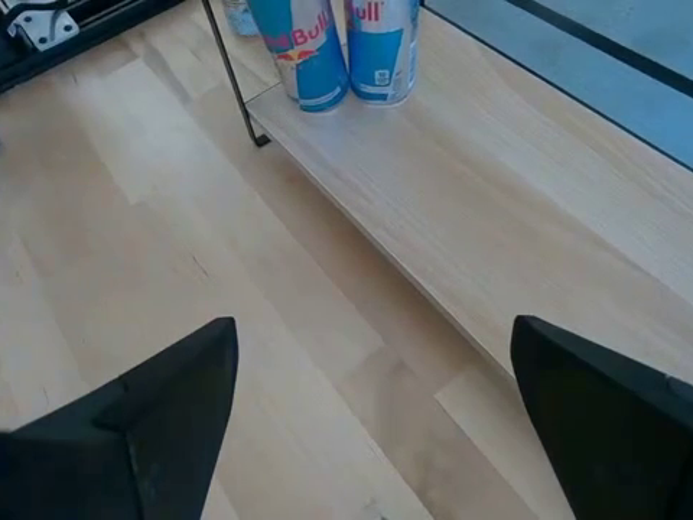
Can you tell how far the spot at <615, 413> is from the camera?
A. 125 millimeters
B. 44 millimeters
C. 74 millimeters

C.

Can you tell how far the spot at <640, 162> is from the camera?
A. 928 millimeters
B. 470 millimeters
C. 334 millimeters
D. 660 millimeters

C.

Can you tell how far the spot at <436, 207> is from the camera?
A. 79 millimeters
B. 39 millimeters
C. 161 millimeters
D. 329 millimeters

D.

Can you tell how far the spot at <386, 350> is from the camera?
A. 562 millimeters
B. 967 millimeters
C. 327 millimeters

C.

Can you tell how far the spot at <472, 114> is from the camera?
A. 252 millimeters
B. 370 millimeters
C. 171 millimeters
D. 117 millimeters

B.

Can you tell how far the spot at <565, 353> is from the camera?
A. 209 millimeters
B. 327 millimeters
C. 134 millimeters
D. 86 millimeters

D.

